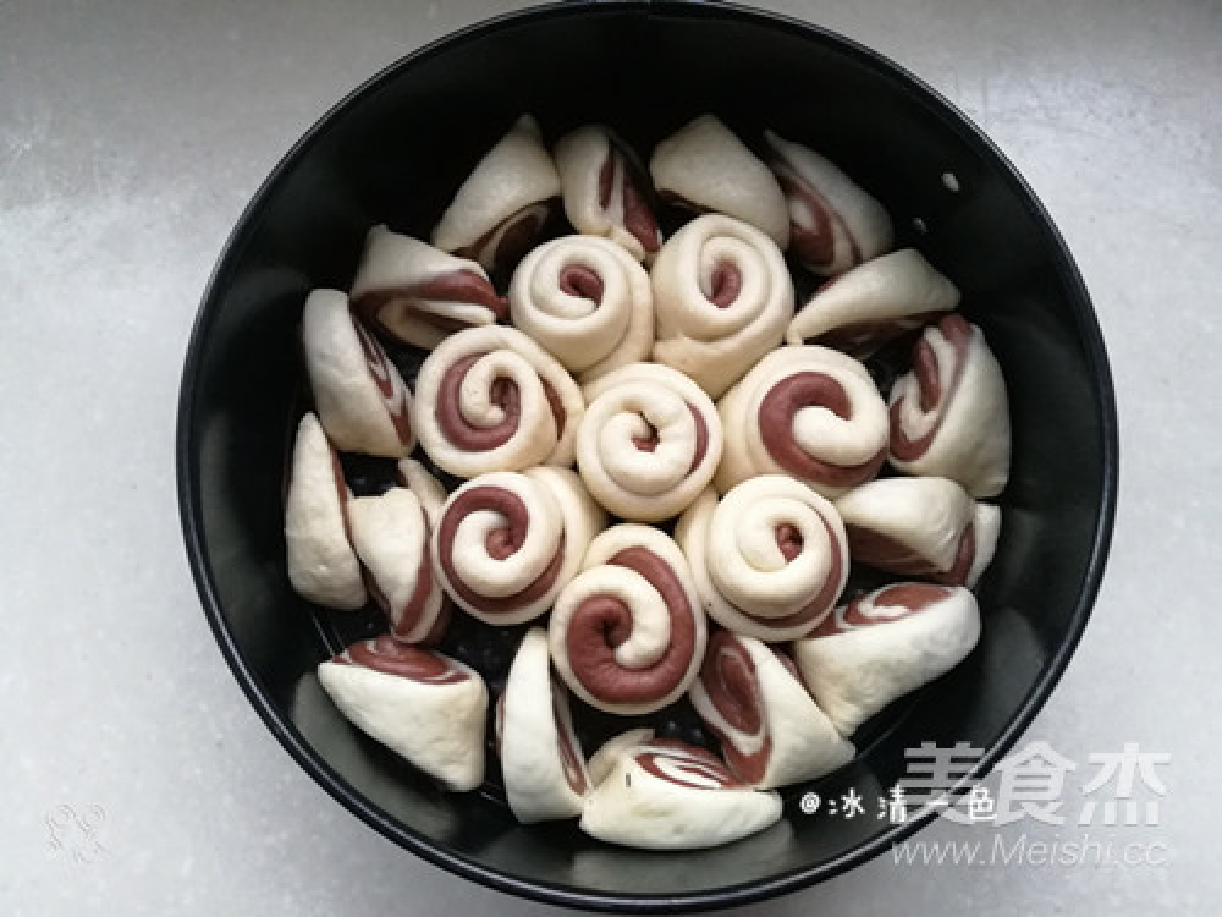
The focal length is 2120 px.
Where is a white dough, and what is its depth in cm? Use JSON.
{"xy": [321, 524], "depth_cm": 54.3}
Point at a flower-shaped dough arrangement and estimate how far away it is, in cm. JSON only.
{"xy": [643, 475], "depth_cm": 53.3}
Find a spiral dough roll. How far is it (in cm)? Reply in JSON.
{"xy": [629, 622], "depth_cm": 53.1}
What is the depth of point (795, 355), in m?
0.550
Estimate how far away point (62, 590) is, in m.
0.581
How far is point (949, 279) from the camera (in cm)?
56.7
